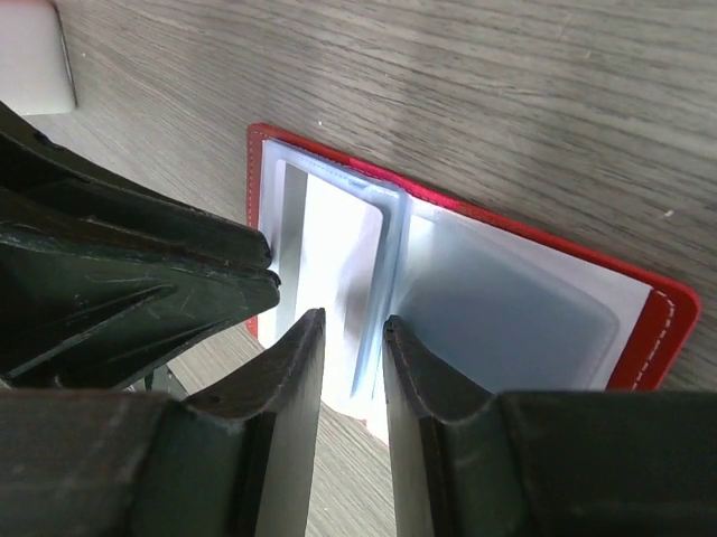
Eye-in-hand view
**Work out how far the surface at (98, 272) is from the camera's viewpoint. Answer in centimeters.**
approx. 12.3 centimeters

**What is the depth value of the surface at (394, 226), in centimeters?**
approx. 13.4 centimeters

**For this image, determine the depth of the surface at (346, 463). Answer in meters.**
approx. 0.203 meters

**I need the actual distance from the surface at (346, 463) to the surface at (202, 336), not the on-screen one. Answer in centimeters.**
approx. 10.0 centimeters

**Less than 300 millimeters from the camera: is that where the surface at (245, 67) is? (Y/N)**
Y

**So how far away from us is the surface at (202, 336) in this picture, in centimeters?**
approx. 14.8 centimeters

